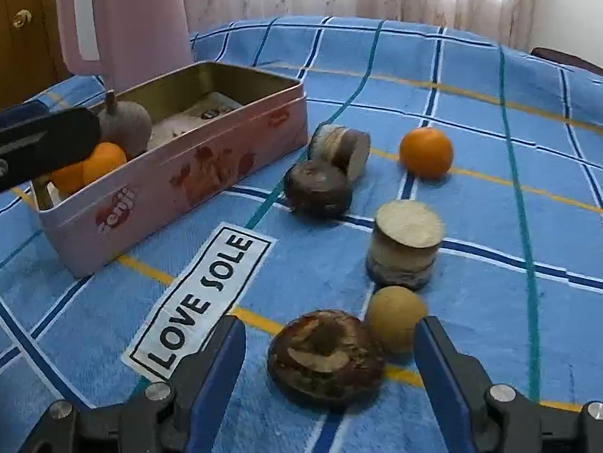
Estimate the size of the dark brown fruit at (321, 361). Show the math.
Real size ≈ 3.9 cm
Endpoints: (274, 381), (375, 340)
Apparent size = sqrt((375 - 274)^2 + (381 - 340)^2) = 109 px
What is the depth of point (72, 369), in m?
0.121
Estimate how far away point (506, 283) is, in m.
0.159
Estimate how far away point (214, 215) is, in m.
0.202
